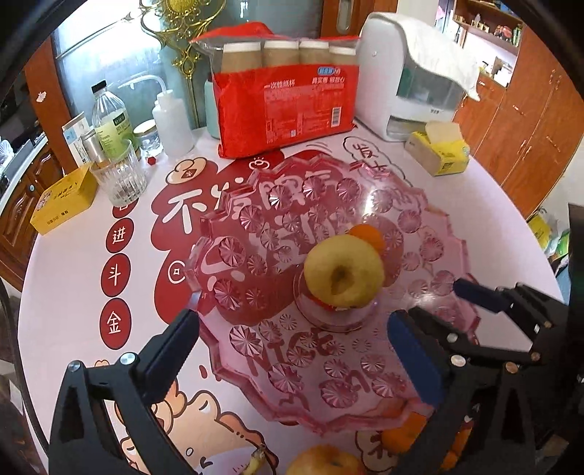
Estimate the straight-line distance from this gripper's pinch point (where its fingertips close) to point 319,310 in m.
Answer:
0.101

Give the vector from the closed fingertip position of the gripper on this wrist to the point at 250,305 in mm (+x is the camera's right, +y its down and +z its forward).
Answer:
(-35, 16, 63)

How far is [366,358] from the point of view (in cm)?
19.5

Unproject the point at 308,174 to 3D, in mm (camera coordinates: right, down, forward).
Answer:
(21, -86, 252)

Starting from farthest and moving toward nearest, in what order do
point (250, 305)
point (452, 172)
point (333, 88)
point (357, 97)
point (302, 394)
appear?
point (357, 97) → point (452, 172) → point (333, 88) → point (250, 305) → point (302, 394)

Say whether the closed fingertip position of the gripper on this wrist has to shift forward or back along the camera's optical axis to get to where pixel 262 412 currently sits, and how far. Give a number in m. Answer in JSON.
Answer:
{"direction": "back", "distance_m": 0.018}

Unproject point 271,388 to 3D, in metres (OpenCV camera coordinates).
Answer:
(-0.013, 0.095, 0.131)

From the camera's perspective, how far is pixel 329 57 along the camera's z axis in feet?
0.923

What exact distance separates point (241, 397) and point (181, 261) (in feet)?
0.548

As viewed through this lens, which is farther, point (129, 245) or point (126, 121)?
point (126, 121)

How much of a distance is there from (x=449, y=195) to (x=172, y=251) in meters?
0.472

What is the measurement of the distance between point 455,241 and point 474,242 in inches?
6.27

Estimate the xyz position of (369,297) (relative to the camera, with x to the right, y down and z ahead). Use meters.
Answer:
(0.070, 0.043, 0.185)

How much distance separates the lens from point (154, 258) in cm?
24.6

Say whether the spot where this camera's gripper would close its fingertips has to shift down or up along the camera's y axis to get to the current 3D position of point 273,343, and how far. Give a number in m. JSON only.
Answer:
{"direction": "down", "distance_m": 0.049}

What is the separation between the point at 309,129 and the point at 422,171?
9.43 inches

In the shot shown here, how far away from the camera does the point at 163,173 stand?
33.6 cm

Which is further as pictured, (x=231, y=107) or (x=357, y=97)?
(x=357, y=97)

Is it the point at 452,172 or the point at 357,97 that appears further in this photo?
the point at 357,97

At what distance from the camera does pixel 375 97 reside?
360 millimetres

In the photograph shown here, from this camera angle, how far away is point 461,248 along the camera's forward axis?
19.1 centimetres

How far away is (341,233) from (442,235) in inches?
4.96

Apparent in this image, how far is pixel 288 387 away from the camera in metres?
0.136

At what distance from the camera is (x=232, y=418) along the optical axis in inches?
6.28

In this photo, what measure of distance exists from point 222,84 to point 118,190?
226 mm

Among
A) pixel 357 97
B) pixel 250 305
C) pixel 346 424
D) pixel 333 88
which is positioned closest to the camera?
pixel 346 424

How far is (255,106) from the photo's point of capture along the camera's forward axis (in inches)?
11.09
